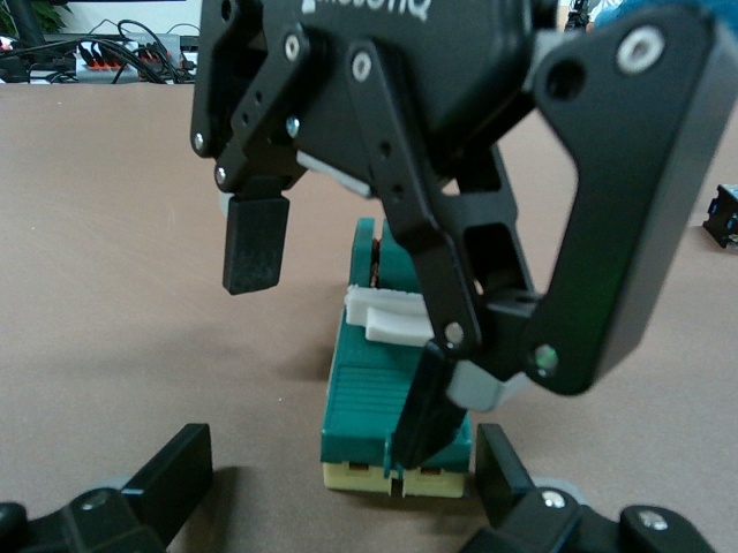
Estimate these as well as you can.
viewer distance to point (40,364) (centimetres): 19
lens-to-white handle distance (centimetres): 14
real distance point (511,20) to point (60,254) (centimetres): 28
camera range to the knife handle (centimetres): No knife handle in this image.
